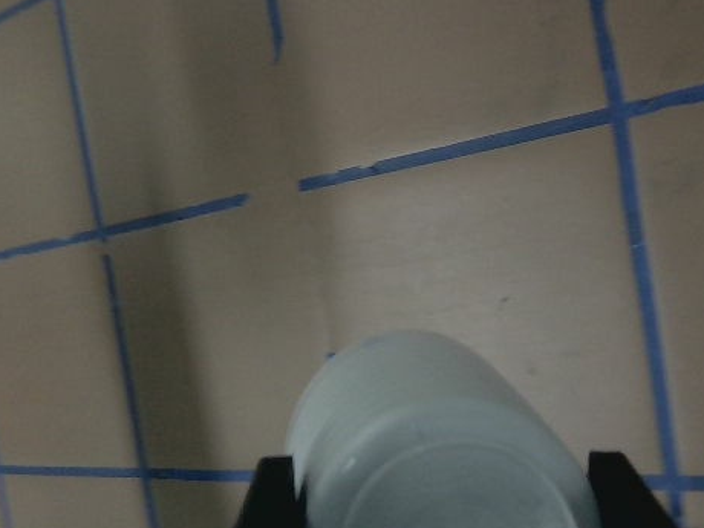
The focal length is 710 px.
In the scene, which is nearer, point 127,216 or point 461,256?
point 461,256

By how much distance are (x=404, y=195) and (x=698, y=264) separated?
0.671ft

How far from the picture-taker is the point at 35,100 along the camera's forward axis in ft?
2.35

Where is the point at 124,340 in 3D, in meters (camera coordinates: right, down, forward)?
(-0.218, 0.073, 0.699)

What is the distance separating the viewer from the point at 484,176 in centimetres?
48.4

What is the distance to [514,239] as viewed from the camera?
479mm

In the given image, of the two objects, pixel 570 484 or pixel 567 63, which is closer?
pixel 570 484

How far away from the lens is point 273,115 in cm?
56.9

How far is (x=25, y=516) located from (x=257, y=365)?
408 mm

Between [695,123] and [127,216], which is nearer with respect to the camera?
[695,123]

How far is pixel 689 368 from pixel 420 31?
0.29 m

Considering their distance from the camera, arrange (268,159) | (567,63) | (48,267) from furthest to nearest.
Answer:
(48,267), (268,159), (567,63)

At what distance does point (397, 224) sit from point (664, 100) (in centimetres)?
20.3

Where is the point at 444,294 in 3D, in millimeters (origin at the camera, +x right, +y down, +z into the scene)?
(68, 22, 514)

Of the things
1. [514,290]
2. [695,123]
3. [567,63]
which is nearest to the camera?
[695,123]

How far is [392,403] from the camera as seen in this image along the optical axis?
13.8 cm

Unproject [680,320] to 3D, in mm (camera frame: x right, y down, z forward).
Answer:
(204, 35, 432)

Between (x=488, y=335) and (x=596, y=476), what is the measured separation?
0.36 metres

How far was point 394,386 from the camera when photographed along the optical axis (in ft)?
0.49

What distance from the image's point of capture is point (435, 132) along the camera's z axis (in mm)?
497

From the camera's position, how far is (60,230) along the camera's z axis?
2.374 ft

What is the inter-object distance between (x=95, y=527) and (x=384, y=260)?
46.2 centimetres

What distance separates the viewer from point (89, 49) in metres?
0.67
